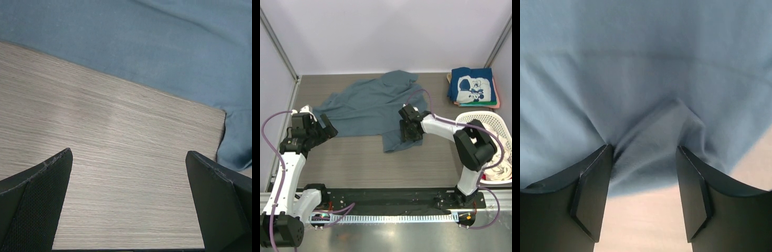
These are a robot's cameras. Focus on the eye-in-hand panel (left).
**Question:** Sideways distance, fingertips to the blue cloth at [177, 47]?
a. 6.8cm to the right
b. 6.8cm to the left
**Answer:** a

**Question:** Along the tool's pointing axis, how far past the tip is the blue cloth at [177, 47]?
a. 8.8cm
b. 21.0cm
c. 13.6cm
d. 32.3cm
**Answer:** b

